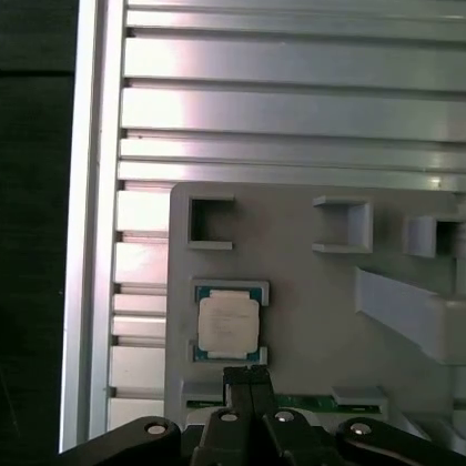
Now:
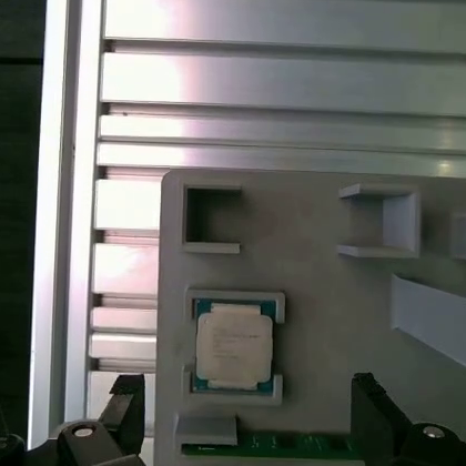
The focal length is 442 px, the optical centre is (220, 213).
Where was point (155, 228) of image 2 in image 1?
[165, 230]
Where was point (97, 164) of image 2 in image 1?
[117, 178]
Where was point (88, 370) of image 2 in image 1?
[110, 345]
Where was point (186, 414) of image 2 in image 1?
[190, 379]
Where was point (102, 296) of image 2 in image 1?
[121, 285]
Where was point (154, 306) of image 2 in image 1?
[164, 293]
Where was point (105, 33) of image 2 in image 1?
[125, 72]
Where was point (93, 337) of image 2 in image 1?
[114, 319]
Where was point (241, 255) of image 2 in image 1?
[234, 251]
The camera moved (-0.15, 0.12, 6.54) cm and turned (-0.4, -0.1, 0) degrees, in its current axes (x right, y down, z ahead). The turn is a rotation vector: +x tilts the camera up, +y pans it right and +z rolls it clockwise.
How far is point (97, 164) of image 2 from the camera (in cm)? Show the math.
Match in image 1: (117, 178)
Lens distortion: small
With the camera's turn undone = (117, 178) rotated by (0.4, 0.1, 0) degrees = (118, 175)
Disparity in x = 118 - 97 = 21 px
Pixels from centre = 118 - 220 = -102 px
Depth = (focal length * move right - pixels from centre * move ahead) / disparity = (442 * (-0.15) - (-102) * 6.54) / 21 = (-66.3 - (-667.08)) / 21 = 600.78 / 21 = 28.6 cm
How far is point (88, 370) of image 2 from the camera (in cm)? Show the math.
Match in image 1: (110, 345)
Lens distortion: small
With the camera's turn undone = (110, 345) rotated by (0.4, 0.1, 0) degrees = (111, 342)
Disparity in y = 342 - 370 = -28 px
Pixels from centre = 342 - 213 = 129 px
Depth = (focal length * move down - pixels from centre * move ahead) / disparity = (442 * 0.12 - 129 * 6.54) / (-28) = (53.04 - 843.66) / (-28) = -790.62 / (-28) = 28.2 cm
